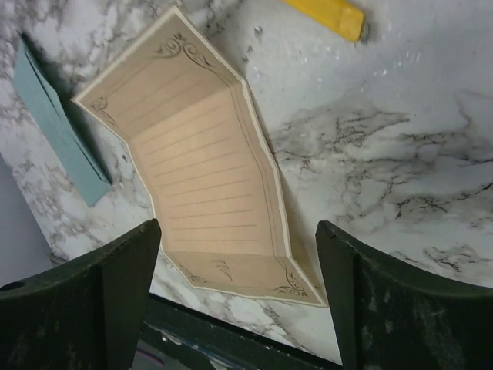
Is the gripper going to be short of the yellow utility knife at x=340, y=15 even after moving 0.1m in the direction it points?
No

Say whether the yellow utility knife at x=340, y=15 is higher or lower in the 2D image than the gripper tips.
In the 2D image, the yellow utility knife at x=340, y=15 appears higher than the gripper tips.

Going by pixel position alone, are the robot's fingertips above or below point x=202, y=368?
In the camera image, the robot's fingertips are above point x=202, y=368.

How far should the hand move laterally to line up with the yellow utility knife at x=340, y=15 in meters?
Lining my fingers up with the yellow utility knife at x=340, y=15 takes a sideways move of 0.05m to the right.

